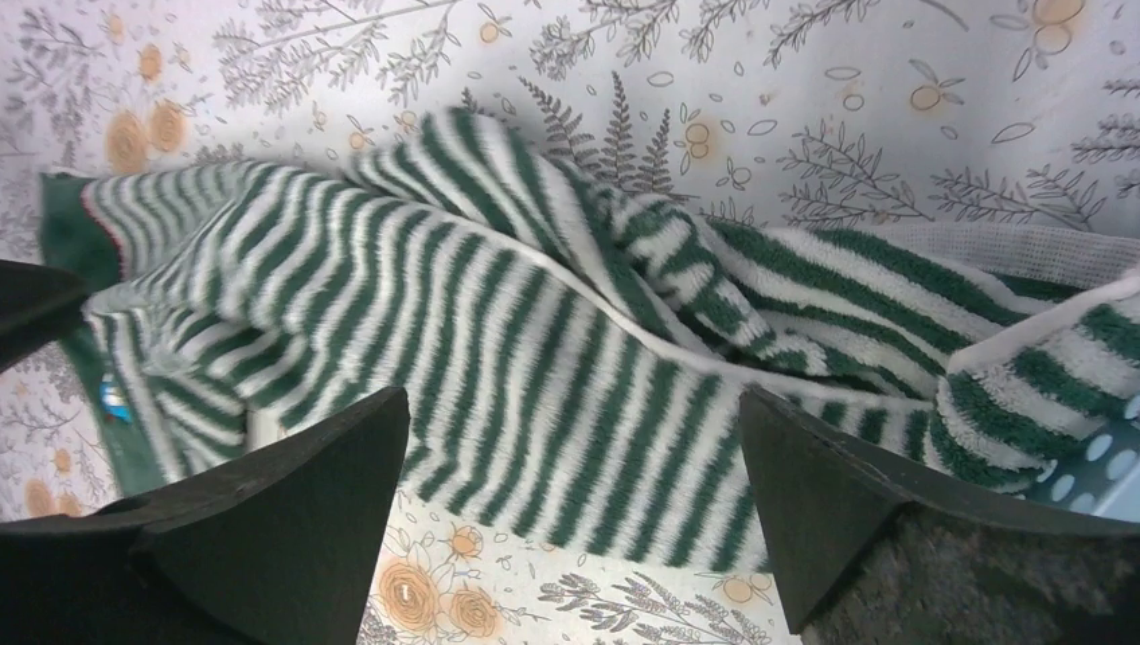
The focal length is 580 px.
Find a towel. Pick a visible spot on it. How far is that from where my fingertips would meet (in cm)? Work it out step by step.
Where the fingertips would meet: pixel (571, 397), depth ≈ 14.9 cm
Towel: pixel (572, 312), depth ≈ 22.9 cm
Forward = object depth - fingertip depth = 22.9 - 14.9 = 8.0 cm
Right of the fingertips ≈ 0.0 cm
Down from the fingertips ≈ -2.4 cm
Total distance = √(forward² + right² + down²) = √(8.0² + 0.0² + (-2.4)²) = 8.4 cm
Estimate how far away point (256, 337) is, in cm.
29.2
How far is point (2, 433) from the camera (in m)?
0.46
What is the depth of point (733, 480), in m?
0.23
